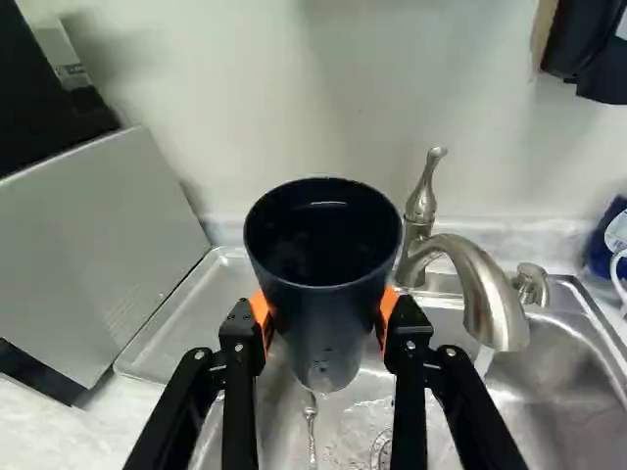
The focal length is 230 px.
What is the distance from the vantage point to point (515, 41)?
0.991ft

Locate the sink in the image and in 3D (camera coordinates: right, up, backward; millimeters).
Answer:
[559,391], at (408, -253, -385)

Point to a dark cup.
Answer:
[327,338]

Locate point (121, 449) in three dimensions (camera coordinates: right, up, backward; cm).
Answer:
(-27.3, -28.2, -30.6)

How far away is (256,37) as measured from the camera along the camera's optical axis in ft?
1.179

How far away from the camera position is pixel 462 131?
38.3 cm

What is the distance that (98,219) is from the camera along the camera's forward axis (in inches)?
13.83

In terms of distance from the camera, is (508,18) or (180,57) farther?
(180,57)

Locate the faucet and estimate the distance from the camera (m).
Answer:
[480, 283], 0.218 m

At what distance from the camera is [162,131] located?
0.496 meters

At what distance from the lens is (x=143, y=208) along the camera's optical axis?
0.420 meters

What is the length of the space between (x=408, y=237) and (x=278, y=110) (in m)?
0.321

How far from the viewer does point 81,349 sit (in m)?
0.335

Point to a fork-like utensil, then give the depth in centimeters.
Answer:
(311, 422), 48.2 centimeters

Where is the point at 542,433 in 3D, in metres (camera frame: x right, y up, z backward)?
(0.399, -0.344, -0.404)

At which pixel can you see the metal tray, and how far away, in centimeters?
(167,338), 43.7 centimeters

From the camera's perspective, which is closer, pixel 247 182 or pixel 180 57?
pixel 180 57

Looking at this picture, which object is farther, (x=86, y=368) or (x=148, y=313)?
(x=148, y=313)

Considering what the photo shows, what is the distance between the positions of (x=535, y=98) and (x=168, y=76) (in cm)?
61.0

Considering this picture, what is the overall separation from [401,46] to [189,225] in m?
0.515

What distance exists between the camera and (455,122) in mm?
378

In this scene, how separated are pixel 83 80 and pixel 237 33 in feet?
0.838
